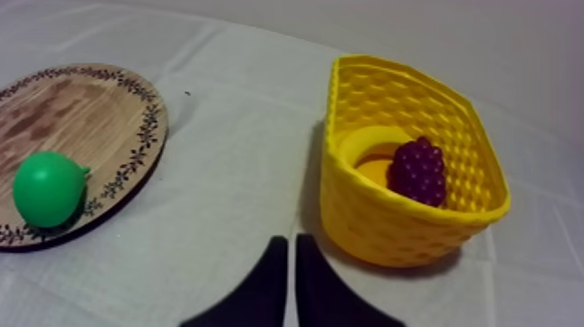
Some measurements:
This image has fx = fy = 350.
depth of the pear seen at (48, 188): 22.5 cm
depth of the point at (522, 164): 48.3 cm
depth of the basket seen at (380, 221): 25.2 cm
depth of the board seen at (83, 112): 37.3 cm
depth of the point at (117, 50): 48.4 cm
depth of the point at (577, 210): 43.1 cm
